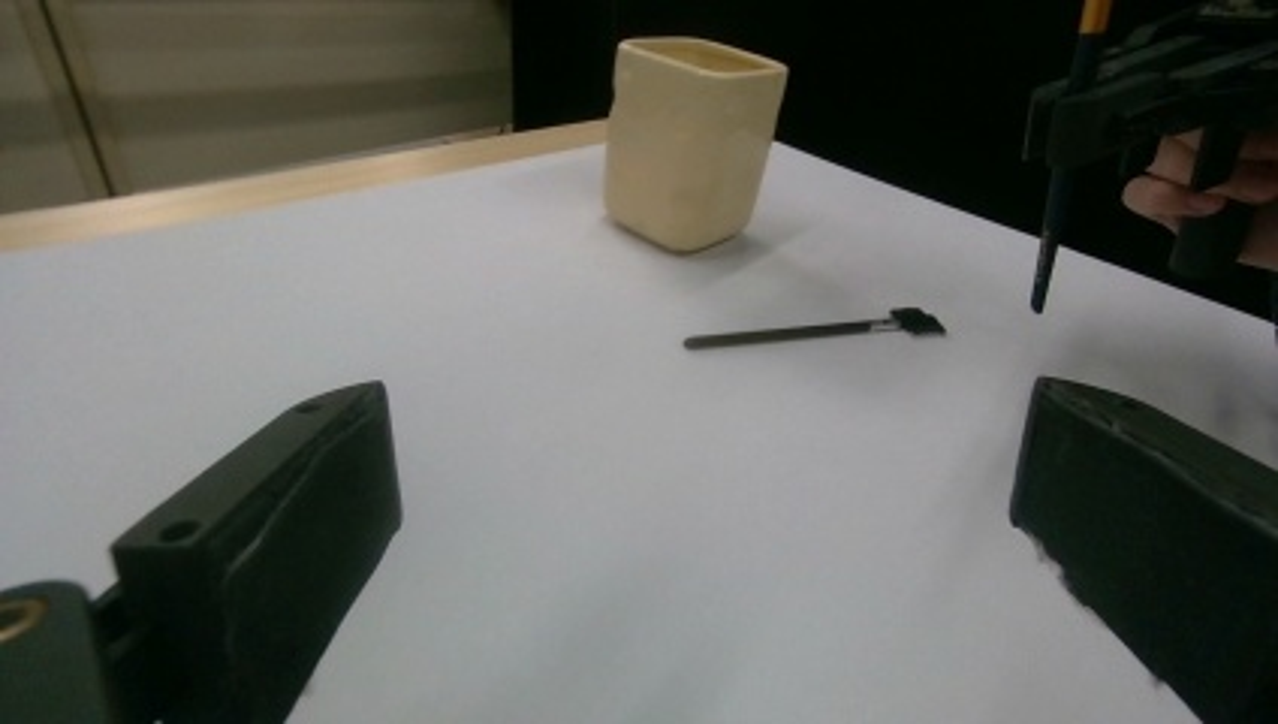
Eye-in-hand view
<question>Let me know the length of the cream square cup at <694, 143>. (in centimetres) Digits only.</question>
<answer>13.9</answer>
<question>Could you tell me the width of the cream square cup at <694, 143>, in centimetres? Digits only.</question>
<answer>9.7</answer>
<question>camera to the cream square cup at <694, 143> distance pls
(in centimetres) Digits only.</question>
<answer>36.4</answer>
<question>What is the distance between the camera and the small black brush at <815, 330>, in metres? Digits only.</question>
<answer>0.353</answer>
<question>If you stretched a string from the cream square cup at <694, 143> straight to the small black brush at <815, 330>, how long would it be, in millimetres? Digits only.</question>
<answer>123</answer>
